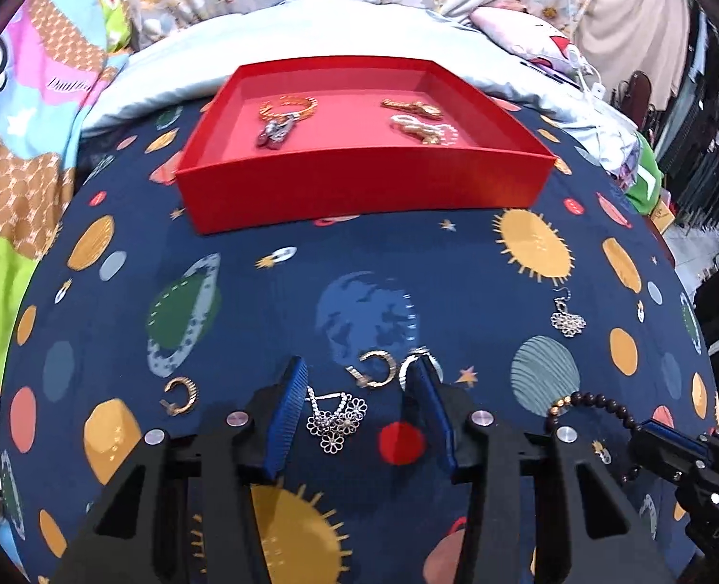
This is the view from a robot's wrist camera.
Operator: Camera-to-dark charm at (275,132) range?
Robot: 21.3 centimeters
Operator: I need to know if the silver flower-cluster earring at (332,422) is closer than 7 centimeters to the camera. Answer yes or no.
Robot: no
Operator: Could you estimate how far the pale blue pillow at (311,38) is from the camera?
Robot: 37.1 centimeters
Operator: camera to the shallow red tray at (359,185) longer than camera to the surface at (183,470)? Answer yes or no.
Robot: yes
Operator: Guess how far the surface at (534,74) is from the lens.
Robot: 46.9 centimeters
